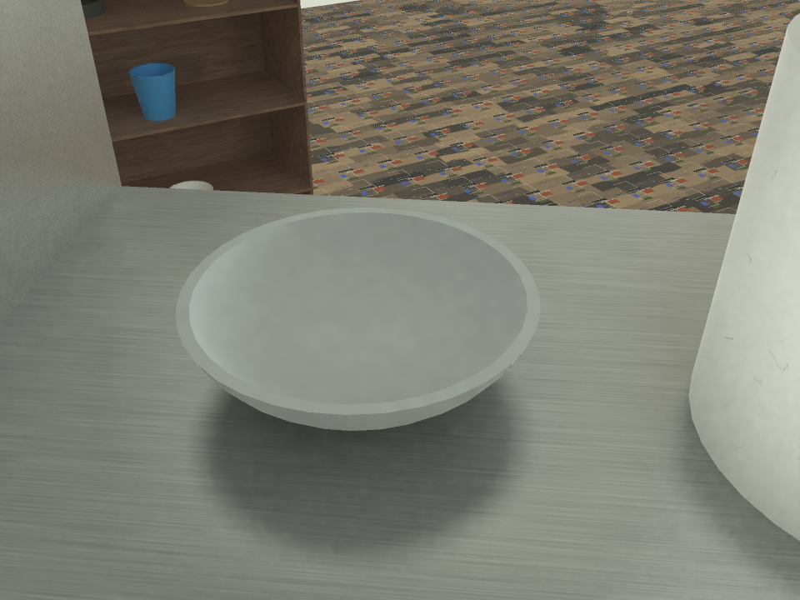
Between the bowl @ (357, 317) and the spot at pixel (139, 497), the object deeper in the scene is the bowl @ (357, 317).
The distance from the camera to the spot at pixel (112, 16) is one hundred fifty-one centimetres.
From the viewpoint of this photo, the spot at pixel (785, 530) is fifteen centimetres away.
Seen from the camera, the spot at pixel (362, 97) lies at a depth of three hundred forty-seven centimetres.
